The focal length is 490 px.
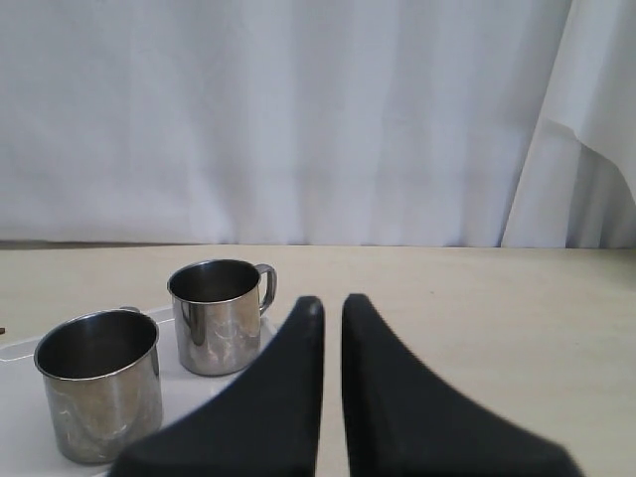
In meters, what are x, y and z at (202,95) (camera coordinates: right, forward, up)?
(-0.148, 0.633, 0.159)

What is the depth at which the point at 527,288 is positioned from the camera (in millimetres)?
632

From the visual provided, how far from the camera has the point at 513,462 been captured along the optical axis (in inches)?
2.02

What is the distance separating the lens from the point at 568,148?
2.278 ft

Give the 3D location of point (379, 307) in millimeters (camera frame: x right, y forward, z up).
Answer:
(72, 572, -103)

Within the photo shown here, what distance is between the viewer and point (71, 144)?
0.638 meters

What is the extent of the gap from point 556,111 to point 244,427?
709mm

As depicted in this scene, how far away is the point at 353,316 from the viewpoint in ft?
0.335

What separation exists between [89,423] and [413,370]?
0.324m

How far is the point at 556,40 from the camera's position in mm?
635

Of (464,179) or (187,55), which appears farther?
(464,179)

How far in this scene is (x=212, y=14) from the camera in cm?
59.1

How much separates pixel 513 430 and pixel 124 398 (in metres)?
0.331

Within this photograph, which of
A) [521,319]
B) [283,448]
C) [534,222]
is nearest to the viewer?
[283,448]

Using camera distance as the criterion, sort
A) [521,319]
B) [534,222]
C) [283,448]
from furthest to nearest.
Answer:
[534,222]
[521,319]
[283,448]

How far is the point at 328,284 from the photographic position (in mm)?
622

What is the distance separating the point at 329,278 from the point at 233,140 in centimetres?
22.7

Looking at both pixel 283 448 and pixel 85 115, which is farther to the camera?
pixel 85 115

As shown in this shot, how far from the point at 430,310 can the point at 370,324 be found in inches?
19.51

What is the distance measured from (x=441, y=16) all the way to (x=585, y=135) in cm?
26.1

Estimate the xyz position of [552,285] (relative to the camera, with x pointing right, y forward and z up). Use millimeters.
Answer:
(304, 640, -86)

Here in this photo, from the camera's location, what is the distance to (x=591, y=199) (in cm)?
73.4

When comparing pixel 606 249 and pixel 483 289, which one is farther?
pixel 606 249
